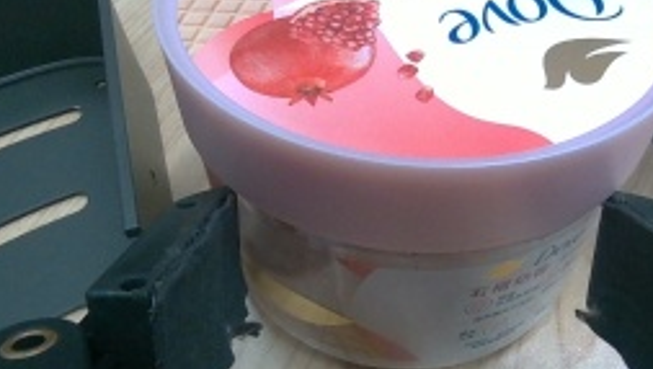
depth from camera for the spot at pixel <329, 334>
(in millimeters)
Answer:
The depth is 108 mm.
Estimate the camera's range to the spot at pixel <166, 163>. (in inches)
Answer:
Around 7 in.
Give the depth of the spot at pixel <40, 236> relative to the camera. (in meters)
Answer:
The camera is 0.16 m from the spot at pixel <40, 236>.
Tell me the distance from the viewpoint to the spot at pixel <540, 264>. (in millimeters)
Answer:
89 mm or so.
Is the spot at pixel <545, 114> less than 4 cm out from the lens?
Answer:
No
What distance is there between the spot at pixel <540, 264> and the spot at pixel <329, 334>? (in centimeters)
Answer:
approx 4 cm
